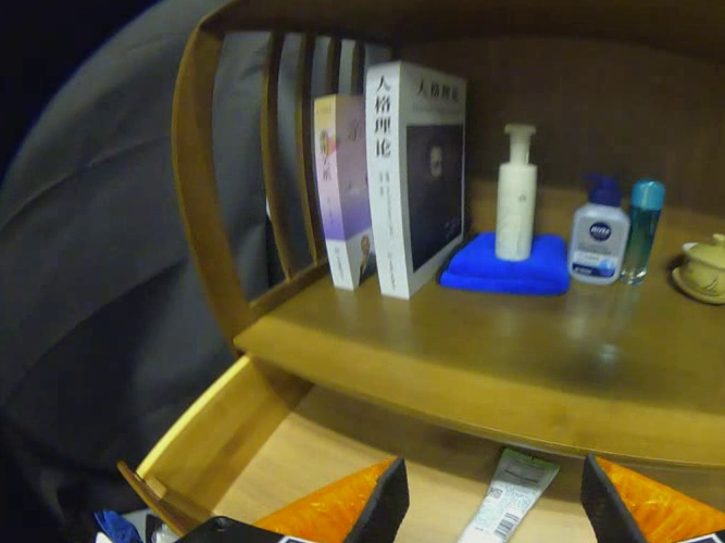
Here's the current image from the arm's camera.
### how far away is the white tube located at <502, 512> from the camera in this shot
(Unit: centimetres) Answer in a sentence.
It's 19.5 centimetres away.

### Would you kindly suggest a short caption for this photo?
Books and toiletries on a wooden shelf

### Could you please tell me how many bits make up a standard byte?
Eight bits

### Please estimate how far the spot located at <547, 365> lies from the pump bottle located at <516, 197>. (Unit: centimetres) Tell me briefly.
Just about 21.9 centimetres.

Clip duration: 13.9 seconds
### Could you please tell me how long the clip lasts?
The clip lasts 13.9 seconds.

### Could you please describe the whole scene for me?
A wooden shelf holds two upright books, a white pump bottle on a folded blue cloth, a Nivea pump bottle, a slim teal bottle and a small lidded cup. Below it is an open wooden compartment with a pale tube-like item inside, and dark grey material fills the left side. Orange and black gripper fingers reach in from the bottom edge.

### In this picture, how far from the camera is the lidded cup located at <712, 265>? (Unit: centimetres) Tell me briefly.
Close to 23.2 centimetres.

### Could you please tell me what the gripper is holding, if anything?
Nothing; it appears empty.

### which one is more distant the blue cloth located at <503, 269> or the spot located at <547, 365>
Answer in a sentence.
The blue cloth is further away.

